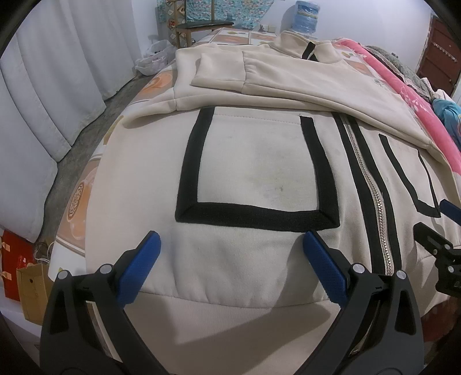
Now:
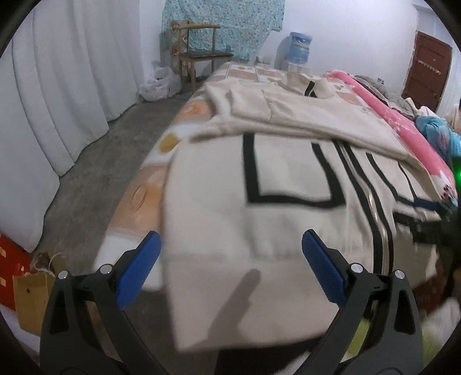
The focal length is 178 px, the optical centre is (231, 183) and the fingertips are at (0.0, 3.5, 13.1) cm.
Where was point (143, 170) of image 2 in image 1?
[86, 166]
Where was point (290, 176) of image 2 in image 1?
[255, 170]
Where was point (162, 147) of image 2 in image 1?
[107, 135]
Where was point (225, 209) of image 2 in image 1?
[150, 222]
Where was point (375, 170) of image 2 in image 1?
[390, 161]
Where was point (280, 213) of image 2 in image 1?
[222, 233]
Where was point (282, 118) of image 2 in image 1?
[260, 84]
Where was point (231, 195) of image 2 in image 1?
[160, 202]
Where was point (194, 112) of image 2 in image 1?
[155, 86]
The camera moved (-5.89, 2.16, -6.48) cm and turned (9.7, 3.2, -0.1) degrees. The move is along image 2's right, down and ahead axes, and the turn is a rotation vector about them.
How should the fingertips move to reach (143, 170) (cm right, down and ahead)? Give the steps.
In image 1: (86, 166)
Lens distortion: too large to triangulate
Estimated depth ~ 20.6 cm
Right of the camera ~ -11.3 cm
Down from the camera ~ -1.6 cm
Offset = (right, down, depth) - fingertips = (-11.3, -1.6, 20.6) - (0.0, 3.5, 13.1) = (-11.3, -5.1, 7.5) cm
Would closing now pinch that exact spot? no
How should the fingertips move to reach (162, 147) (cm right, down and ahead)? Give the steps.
In image 1: (107, 135)
Lens distortion: too large to triangulate
Estimated depth ~ 23.2 cm
Right of the camera ~ -9.7 cm
Down from the camera ~ -5.0 cm
Offset = (right, down, depth) - fingertips = (-9.7, -5.0, 23.2) - (0.0, 3.5, 13.1) = (-9.7, -8.5, 10.1) cm
Would closing now pinch that exact spot? no
